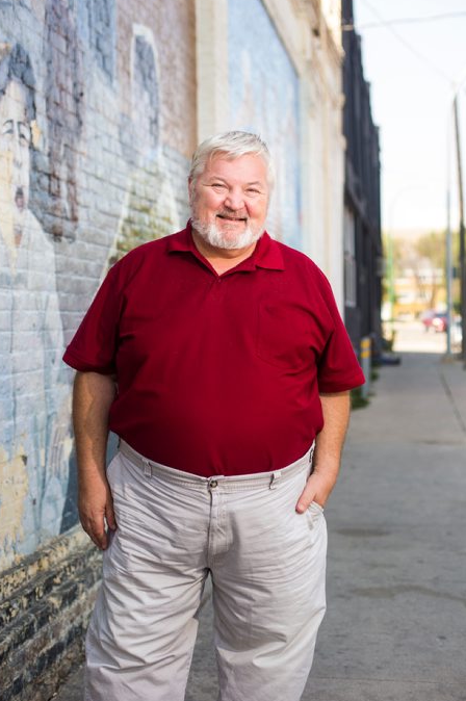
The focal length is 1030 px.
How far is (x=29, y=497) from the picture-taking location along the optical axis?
442 cm

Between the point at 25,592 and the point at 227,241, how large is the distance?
6.07 feet

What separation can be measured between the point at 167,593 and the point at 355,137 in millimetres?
23730

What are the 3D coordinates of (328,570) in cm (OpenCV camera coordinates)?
(59, 137, 646)

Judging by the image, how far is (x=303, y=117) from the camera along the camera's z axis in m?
14.5

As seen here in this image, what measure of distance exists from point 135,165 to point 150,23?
107 centimetres

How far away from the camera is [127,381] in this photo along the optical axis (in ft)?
10.3

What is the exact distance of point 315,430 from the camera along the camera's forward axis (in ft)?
10.7

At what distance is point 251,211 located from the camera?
312 cm

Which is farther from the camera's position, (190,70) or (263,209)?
(190,70)

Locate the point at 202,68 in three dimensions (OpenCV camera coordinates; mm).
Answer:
(-233, -2143, 7813)

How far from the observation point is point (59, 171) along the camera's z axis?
4.78 meters

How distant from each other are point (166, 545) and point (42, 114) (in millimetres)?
2290

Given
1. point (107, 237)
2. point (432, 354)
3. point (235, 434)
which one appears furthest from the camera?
point (432, 354)

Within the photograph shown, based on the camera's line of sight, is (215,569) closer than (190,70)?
Yes

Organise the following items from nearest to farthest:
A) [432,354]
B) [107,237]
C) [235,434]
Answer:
[235,434] → [107,237] → [432,354]

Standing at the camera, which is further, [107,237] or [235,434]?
[107,237]

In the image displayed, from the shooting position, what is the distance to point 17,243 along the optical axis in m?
4.26

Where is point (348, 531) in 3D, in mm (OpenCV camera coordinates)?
(843, 1319, 7514)

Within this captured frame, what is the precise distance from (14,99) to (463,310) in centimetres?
2655

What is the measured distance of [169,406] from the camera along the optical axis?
301 centimetres

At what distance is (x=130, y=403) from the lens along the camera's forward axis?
309 centimetres

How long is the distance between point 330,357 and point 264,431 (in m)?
0.39
